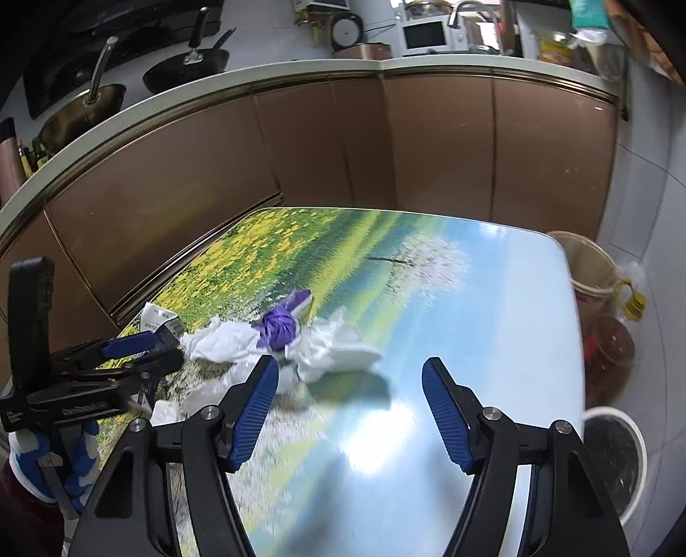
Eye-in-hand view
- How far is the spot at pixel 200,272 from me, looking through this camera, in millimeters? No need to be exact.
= 394
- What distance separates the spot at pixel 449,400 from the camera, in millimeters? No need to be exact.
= 83
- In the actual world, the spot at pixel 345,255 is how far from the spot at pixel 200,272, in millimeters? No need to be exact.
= 250
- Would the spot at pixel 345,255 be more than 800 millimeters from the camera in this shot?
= no
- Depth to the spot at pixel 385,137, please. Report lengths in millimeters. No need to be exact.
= 967
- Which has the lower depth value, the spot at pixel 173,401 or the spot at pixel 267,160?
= spot at pixel 173,401
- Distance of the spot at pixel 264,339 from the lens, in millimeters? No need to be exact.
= 224
